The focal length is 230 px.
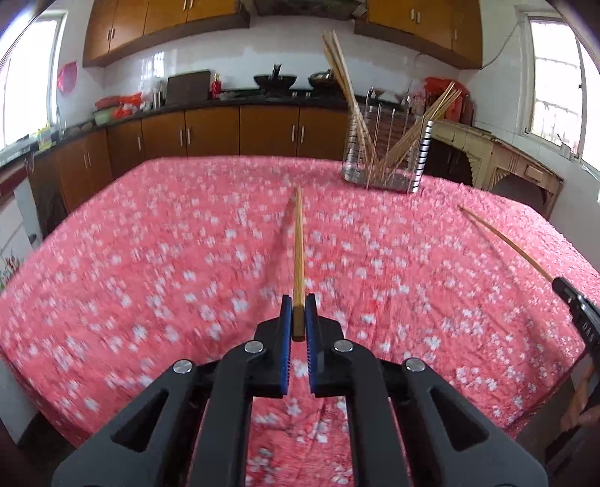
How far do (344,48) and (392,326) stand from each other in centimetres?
211.1

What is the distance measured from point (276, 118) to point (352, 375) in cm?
146.1

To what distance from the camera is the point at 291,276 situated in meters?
0.179

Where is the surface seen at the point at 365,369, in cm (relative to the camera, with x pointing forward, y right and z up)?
(6.3, 2.1, -3.9)

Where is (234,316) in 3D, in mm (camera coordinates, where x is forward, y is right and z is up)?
(143, -42, -48)

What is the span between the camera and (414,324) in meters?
0.144

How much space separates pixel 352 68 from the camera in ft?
4.898

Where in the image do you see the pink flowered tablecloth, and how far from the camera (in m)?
(150,244), 0.196 m

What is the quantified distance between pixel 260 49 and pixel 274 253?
6.575 ft

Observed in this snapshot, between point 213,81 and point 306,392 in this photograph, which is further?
point 213,81

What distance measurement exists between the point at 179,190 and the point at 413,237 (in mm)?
321

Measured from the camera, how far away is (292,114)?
4.130 feet

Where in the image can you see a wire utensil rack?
(386, 150)

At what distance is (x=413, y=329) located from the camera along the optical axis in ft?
0.462

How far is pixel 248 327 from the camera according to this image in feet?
0.448

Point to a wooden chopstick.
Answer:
[298, 247]

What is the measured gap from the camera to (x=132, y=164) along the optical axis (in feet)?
4.423

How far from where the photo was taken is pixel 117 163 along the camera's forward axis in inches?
51.96

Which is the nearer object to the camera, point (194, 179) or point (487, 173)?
point (194, 179)

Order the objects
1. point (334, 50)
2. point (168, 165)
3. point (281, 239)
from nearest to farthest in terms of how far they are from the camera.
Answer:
point (281, 239)
point (334, 50)
point (168, 165)
